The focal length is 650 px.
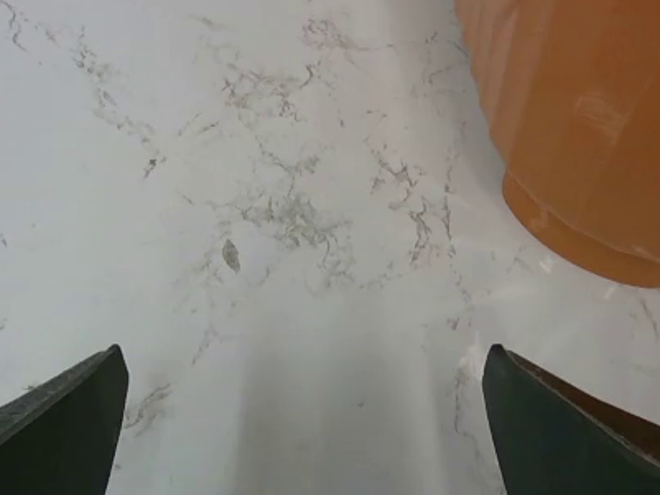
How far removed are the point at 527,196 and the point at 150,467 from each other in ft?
0.519

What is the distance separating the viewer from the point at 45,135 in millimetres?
268

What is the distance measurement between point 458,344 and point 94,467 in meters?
0.127

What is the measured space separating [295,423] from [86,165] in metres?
0.138

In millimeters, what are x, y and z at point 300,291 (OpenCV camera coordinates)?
(-10, 16, 226)

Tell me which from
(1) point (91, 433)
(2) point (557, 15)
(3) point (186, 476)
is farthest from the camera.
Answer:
(3) point (186, 476)

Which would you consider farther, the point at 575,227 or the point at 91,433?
the point at 575,227

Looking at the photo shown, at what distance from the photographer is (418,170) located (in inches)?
10.05

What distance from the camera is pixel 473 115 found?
0.270m

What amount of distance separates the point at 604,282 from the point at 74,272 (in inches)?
7.46

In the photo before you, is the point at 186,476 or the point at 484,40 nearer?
the point at 186,476

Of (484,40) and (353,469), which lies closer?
(353,469)

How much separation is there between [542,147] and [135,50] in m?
0.189

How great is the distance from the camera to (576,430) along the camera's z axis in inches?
3.96

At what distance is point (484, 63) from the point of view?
0.234 m

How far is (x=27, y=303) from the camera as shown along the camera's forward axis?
22.5cm

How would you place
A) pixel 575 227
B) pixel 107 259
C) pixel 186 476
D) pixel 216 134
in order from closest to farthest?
pixel 186 476 < pixel 575 227 < pixel 107 259 < pixel 216 134

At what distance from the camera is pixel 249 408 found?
0.203 m

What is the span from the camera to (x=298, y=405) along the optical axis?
204 mm

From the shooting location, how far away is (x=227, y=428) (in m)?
0.200

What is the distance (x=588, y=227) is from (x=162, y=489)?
0.514 ft

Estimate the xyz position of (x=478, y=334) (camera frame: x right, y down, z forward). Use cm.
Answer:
(5.0, 2.9, 21.7)

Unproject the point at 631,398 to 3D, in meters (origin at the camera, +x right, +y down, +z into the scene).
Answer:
(0.096, 0.048, 0.204)
